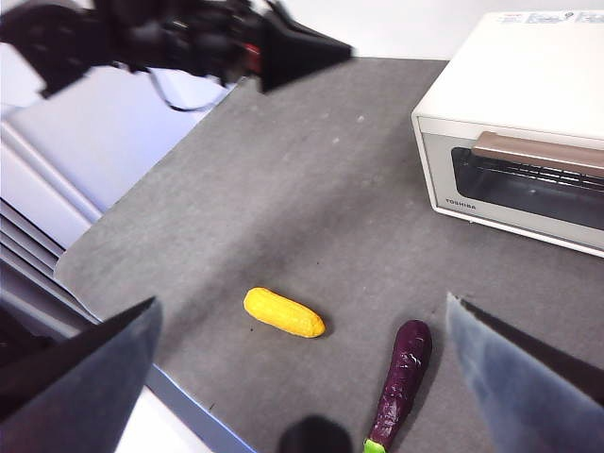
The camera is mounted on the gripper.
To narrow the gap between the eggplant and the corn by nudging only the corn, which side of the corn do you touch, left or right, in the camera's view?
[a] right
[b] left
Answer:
[b]
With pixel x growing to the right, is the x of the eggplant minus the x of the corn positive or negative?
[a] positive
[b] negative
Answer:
[a]
